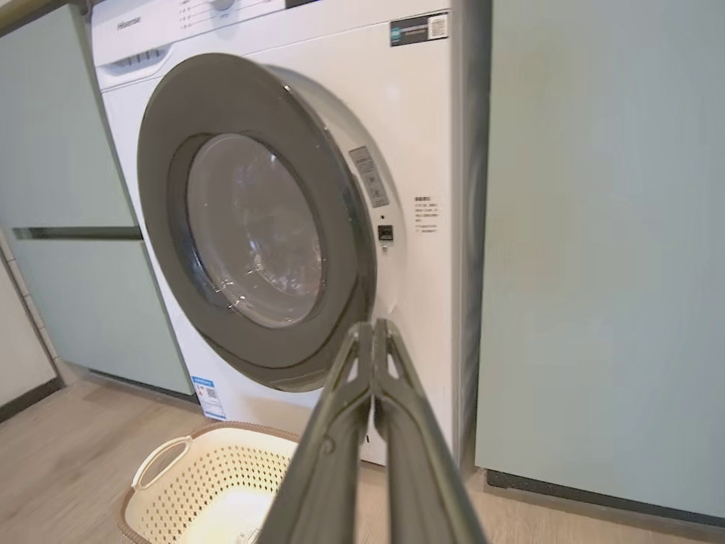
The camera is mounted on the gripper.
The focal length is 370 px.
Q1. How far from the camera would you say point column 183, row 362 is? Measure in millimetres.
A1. It's 836 millimetres away.

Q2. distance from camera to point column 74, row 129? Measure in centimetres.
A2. It's about 67.3 centimetres away.

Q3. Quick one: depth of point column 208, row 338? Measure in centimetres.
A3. About 69.2 centimetres.

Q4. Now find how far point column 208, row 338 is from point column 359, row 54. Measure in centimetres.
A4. They're about 54.2 centimetres apart.

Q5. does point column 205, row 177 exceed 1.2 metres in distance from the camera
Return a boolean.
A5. False

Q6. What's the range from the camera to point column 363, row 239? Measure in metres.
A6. Roughly 0.476 metres from the viewpoint.

